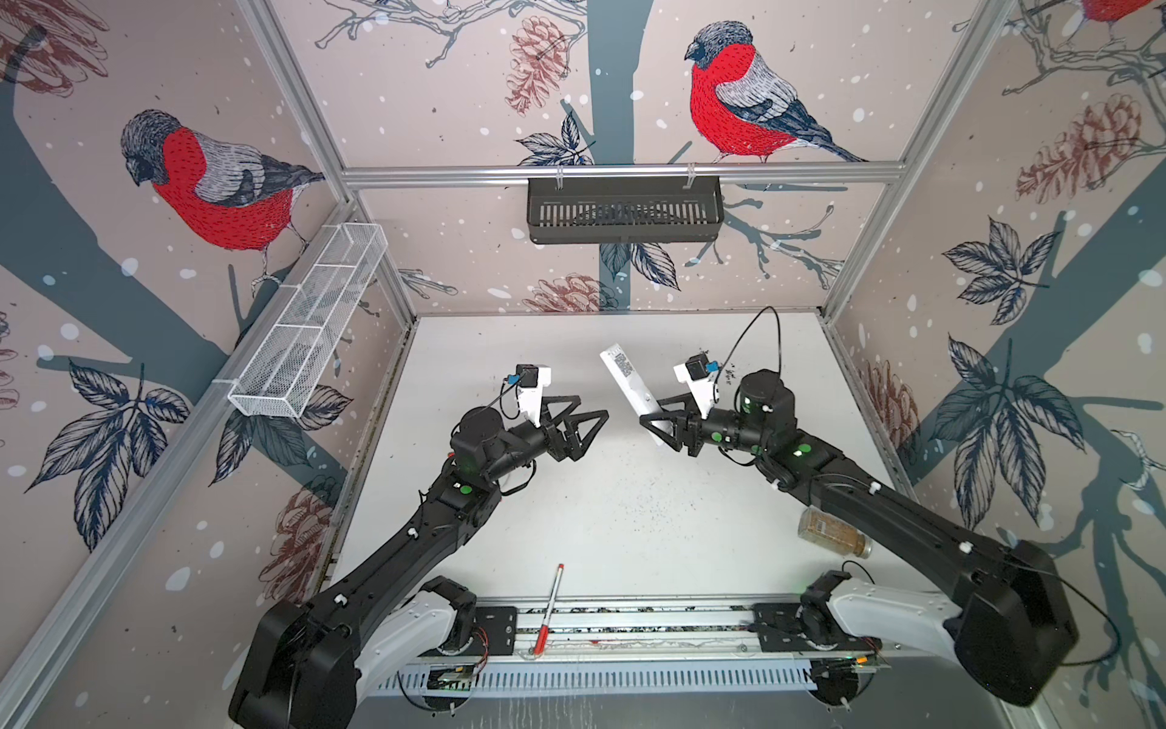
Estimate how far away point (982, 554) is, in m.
0.43
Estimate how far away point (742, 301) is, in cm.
127.2
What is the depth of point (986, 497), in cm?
75.8
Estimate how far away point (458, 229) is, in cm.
109.8
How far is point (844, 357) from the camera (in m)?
1.20
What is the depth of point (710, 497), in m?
0.90
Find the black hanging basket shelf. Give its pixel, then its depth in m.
(560, 211), 0.977 m
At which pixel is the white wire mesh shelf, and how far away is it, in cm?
(328, 282), 88.3 cm
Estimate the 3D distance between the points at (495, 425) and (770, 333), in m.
0.88
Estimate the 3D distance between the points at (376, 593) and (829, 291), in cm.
124.6
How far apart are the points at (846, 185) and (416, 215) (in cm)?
100.4
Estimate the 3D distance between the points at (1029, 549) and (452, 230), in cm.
114.3
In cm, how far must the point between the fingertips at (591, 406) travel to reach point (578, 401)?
5.0
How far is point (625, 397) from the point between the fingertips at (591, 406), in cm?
5.7
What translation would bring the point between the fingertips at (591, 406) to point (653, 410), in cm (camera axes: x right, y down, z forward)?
10.2, 0.7, 0.0
